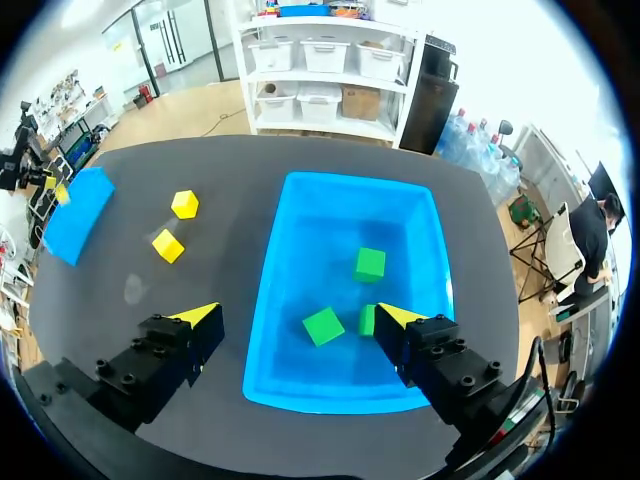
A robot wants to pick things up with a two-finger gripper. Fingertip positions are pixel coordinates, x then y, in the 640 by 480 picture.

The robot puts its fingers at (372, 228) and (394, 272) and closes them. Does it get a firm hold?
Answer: No

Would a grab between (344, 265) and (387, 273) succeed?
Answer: Yes

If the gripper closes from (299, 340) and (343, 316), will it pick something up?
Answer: Yes

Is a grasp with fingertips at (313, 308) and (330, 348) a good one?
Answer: Yes

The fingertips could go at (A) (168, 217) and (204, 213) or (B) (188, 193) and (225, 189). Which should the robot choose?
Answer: A

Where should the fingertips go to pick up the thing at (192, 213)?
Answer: [[188, 223], [199, 193]]

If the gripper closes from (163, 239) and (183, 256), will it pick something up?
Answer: Yes

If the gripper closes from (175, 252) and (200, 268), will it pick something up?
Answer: No

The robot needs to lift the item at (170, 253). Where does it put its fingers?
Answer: [[159, 266], [184, 232]]

